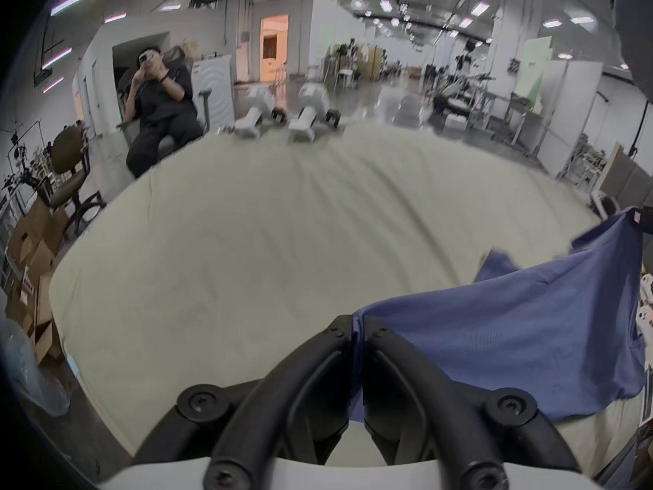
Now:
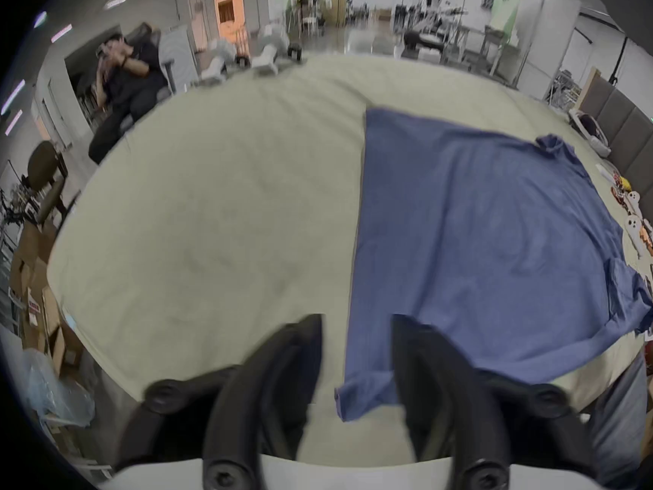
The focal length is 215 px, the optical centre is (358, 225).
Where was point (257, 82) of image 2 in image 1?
[292, 148]
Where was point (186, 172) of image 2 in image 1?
[211, 258]
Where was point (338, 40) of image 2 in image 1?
[369, 96]
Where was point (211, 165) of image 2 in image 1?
[239, 261]
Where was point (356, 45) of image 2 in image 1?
[386, 103]
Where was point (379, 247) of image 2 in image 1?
hidden
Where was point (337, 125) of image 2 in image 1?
[374, 237]
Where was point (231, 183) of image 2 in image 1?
[261, 294]
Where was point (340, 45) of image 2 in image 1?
[371, 101]
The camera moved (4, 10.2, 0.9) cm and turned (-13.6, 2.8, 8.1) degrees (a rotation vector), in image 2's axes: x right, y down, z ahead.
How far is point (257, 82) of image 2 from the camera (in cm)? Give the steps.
Match in image 1: (292, 148)
Lens distortion: too large to triangulate
Estimated depth ≈ 48.5 cm
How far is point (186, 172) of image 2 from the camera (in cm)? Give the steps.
Match in image 1: (211, 258)
Lens distortion: too large to triangulate
Estimated depth ≈ 26.2 cm
